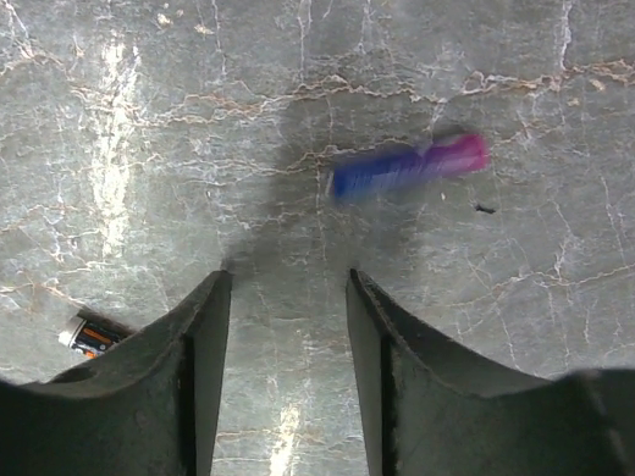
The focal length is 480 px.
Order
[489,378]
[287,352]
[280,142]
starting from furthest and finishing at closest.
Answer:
1. [287,352]
2. [280,142]
3. [489,378]

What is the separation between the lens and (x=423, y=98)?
0.133 m

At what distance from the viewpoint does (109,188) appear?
0.139m

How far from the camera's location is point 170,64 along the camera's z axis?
127mm

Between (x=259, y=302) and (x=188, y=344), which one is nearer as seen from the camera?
(x=188, y=344)

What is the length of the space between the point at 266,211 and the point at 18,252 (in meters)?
0.080

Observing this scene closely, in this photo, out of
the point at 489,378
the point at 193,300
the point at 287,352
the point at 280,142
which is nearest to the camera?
the point at 489,378

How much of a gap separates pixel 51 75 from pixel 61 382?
0.095 metres

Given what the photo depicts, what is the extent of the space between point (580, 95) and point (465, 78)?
0.033 metres

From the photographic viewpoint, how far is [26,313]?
0.154 m

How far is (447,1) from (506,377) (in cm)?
9.8

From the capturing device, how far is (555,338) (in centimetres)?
16.4

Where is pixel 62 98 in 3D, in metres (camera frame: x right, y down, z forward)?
(-0.072, -0.039, 0.129)

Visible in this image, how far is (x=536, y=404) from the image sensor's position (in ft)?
0.133

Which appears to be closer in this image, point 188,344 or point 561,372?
point 188,344

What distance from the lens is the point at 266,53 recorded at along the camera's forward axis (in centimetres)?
12.7

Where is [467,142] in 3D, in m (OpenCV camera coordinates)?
(0.043, -0.027, 0.138)

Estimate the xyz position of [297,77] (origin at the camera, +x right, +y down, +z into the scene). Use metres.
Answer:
(-0.006, -0.044, 0.130)

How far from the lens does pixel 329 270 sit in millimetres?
152

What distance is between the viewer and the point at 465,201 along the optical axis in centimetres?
14.5

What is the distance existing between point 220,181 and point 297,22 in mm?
49

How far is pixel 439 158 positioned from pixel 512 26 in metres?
0.039

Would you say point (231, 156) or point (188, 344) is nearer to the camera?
point (188, 344)
